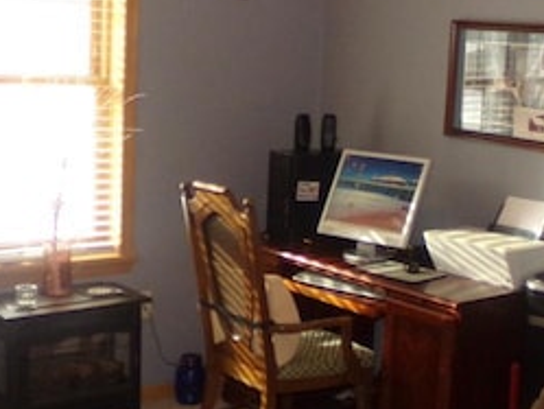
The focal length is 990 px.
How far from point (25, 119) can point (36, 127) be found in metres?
0.05

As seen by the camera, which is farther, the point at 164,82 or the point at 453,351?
the point at 164,82

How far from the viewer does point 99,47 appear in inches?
154

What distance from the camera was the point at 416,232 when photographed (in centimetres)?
408

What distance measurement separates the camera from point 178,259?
165 inches

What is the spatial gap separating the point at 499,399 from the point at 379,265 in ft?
2.10

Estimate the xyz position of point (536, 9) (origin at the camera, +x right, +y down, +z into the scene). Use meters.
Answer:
(0.95, -0.70, 3.57)

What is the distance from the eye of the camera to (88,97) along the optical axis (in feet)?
12.8

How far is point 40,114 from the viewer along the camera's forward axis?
149 inches

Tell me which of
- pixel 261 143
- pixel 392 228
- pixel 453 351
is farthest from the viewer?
pixel 261 143

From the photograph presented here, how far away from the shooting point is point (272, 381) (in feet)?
10.6

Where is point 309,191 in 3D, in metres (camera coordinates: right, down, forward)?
(0.15, -0.05, 4.02)

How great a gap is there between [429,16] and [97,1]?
130cm

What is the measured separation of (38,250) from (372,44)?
1.63 metres

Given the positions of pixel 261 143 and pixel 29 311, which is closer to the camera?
pixel 29 311

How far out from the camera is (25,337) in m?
3.46

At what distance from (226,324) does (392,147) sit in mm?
1201

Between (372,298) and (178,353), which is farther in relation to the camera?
(178,353)

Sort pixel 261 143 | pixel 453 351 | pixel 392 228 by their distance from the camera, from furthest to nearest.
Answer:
pixel 261 143 > pixel 392 228 > pixel 453 351

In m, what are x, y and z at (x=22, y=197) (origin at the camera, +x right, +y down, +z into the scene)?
(-0.94, -0.02, 3.79)

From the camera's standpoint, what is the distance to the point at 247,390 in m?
4.03

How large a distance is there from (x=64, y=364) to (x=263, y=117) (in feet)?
4.58

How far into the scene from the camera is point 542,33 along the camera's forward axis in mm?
3533
